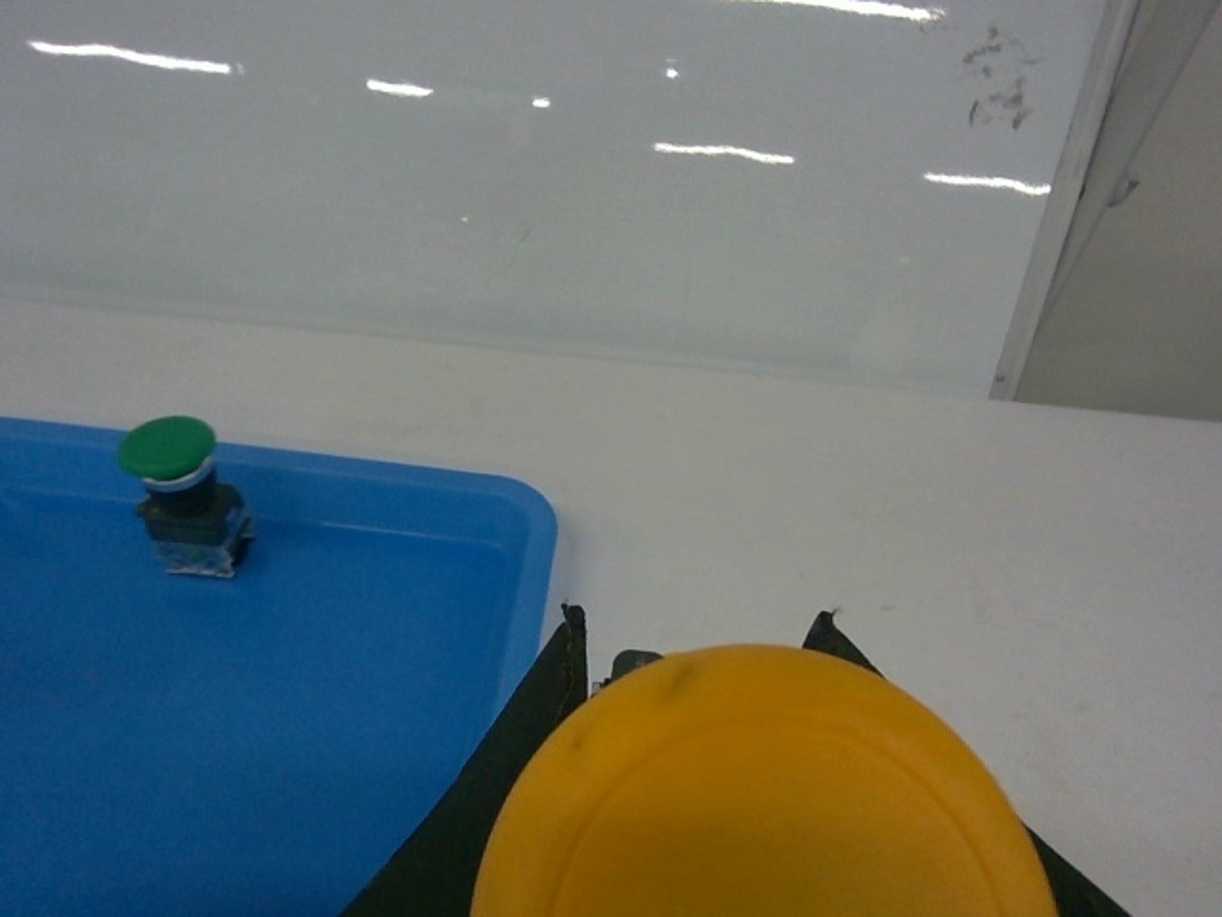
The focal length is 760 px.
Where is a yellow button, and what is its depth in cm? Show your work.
Location: (766, 793)
Edge pixels: (518, 781), (995, 781)
Size in pixels = 995 - 518 = 477 px
Real size ≈ 4.2 cm
Depth = focal length × real size / size in pixels = 760 × 4.2 / 477 = 6.7 cm
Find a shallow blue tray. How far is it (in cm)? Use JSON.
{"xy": [287, 707], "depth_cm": 31.9}
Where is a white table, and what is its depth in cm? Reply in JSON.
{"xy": [800, 516], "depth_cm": 44.6}
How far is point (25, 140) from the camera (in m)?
0.500
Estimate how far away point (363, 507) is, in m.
0.390
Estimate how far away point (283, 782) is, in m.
0.296
